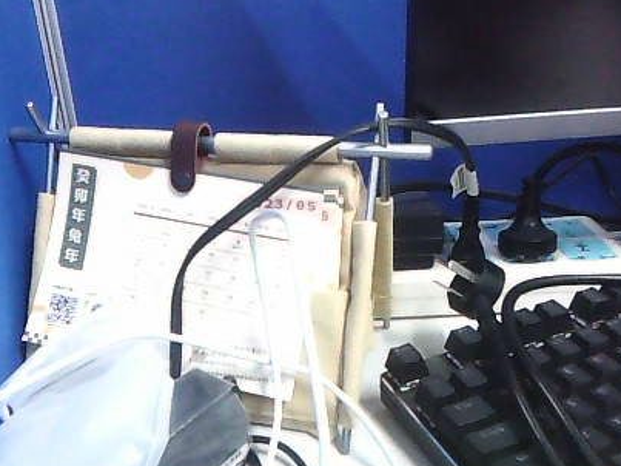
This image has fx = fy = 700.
Depth of the point at (282,428) from the viewer? Reply in plain English.

From the viewpoint of this photo, the point at (282,428) is 0.372 m away.

Depth of the point at (520,395) from the viewer? Reply in plain English.

From the viewpoint of this photo, the point at (520,395) is 0.326 m away.

Depth of the point at (450,314) from the viewer? Reply in plain English.

From the viewpoint of this photo, the point at (450,314) is 0.465 m away.

Depth of the point at (245,455) from the viewer? Reply in plain English.

From the viewpoint of this photo, the point at (245,455) is 0.346 m away.

Depth of the point at (409,181) from the viewer? Reply in plain English.

From the viewpoint of this photo, the point at (409,181) is 0.541 m away.

Depth of the point at (489,428) from the viewer? Reply in plain English.

From the viewpoint of this photo, the point at (489,428) is 0.321 m away.

Quick one: depth of the point at (51,398)? Reply in plain English.

Measured from the camera, the point at (51,398) is 0.336 m away.

